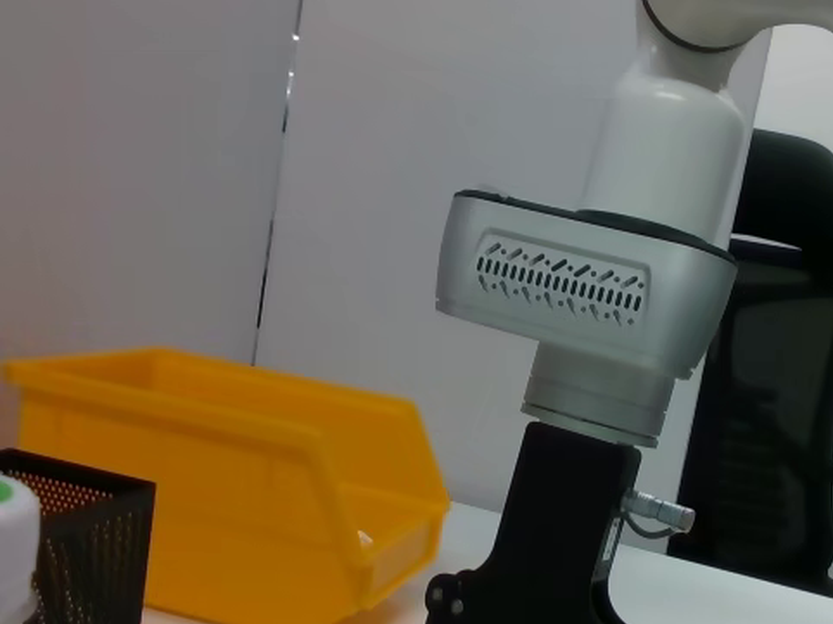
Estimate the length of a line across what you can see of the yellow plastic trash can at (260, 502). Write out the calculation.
True size ≈ 22.7 cm
Edges: (39, 454), (440, 541)
Size in the image = √((440 − 39)² + (541 − 454)²) = 410 px
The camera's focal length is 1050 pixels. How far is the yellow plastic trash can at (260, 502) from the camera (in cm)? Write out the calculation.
Depth = focal length × true size ÷ size in the image = 1050 × 22.7 ÷ 410 = 58.1 cm
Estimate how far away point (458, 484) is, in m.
0.931
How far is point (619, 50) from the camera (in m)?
0.860
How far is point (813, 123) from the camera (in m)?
2.504
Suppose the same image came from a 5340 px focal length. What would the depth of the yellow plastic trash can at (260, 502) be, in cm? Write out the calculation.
Depth = focal length × true size ÷ size in the image = 5340 × 22.7 ÷ 410 = 295.7 cm
